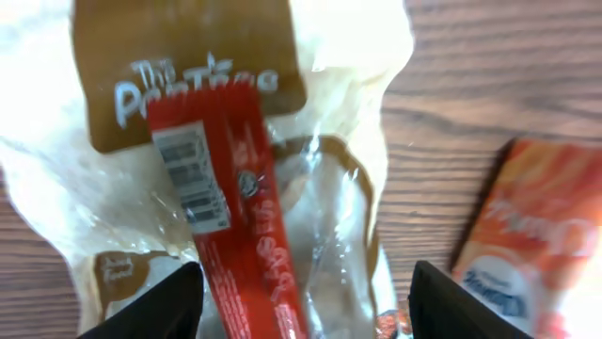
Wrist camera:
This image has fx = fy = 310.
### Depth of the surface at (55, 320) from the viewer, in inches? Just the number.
5

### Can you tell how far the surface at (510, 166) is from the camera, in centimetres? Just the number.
13

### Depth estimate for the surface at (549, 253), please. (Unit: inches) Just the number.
4

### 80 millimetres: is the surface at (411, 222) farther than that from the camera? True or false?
true

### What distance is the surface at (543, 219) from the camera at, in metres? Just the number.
0.11

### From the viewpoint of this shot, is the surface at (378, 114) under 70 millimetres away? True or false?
false

